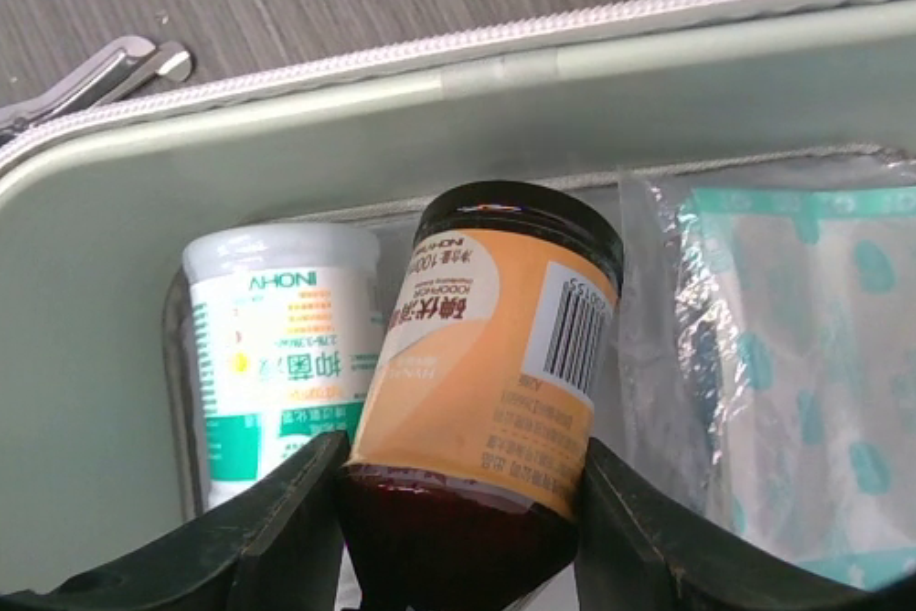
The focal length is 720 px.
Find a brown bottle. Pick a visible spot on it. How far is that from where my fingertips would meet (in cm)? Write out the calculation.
Where the fingertips would meet: pixel (456, 451), depth: about 14.9 cm
Brown bottle: pixel (463, 471), depth: about 11.3 cm
Forward = object depth - fingertip depth = 11.3 - 14.9 = -3.6 cm
Right of the fingertips: about 0.2 cm
Down from the fingertips: about -0.1 cm
Straight-line distance = sqrt(forward^2 + right^2 + down^2) = sqrt((-3.6)^2 + 0.2^2 + (-0.1)^2) = 3.6 cm
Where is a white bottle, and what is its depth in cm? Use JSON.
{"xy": [287, 324], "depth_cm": 15.2}
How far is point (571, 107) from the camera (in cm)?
12.6
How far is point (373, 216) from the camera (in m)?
0.19
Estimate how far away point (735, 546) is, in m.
0.09
